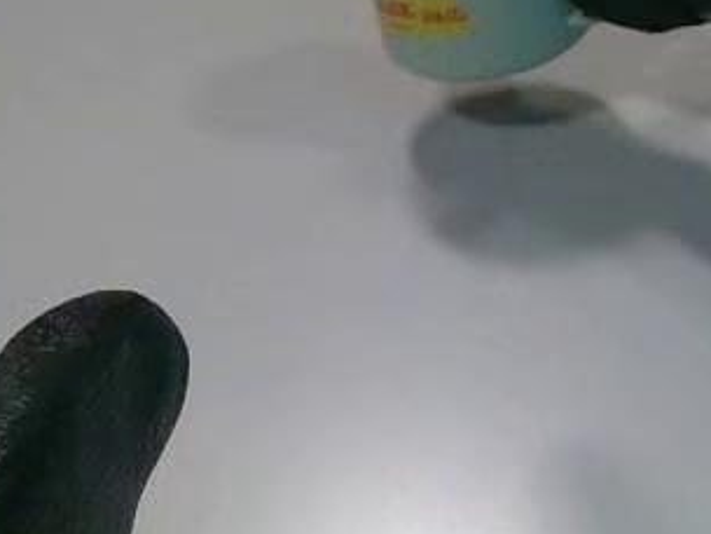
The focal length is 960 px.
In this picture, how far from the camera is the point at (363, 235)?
Roughly 0.311 meters
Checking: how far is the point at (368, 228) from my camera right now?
Roughly 0.313 meters
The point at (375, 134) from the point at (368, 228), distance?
Roughly 0.053 meters
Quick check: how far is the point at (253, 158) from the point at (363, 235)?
Roughly 0.069 meters
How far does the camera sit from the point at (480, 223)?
Roughly 0.303 meters
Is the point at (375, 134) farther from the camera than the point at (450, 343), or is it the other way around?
The point at (375, 134)
